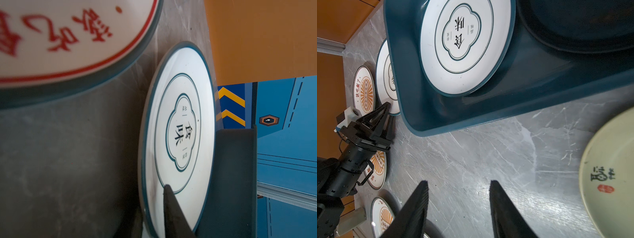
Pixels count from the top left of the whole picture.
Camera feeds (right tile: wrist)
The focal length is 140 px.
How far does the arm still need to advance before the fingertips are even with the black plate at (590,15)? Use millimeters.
It's 84 mm.

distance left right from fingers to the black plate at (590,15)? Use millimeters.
119 mm to the right.

